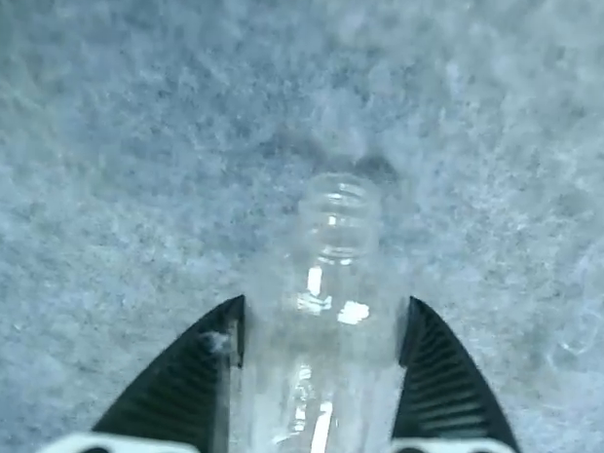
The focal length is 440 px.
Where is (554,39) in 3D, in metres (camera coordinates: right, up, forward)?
(0.056, 0.042, 0.097)

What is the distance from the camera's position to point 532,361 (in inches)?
5.39

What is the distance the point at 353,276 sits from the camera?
12.1cm

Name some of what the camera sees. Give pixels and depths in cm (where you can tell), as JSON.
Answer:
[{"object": "clear bottle", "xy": [334, 240]}, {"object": "grey mat", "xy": [110, 140], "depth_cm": 11.9}]

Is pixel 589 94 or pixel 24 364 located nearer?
pixel 589 94

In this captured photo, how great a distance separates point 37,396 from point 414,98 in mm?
173

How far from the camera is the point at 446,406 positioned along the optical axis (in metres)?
0.084

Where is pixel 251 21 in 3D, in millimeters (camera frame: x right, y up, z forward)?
(-11, 47, 102)

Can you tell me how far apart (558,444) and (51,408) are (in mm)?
190

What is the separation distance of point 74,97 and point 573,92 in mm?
122

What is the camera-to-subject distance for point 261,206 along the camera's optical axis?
12.3 centimetres

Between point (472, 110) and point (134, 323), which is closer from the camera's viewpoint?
point (472, 110)

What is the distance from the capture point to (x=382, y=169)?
114 mm

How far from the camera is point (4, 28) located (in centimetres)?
10.9

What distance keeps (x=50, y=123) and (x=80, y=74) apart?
0.055 feet

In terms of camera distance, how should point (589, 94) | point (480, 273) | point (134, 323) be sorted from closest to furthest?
point (589, 94)
point (480, 273)
point (134, 323)

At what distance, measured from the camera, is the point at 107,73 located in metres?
0.111

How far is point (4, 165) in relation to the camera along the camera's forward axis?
12.6cm
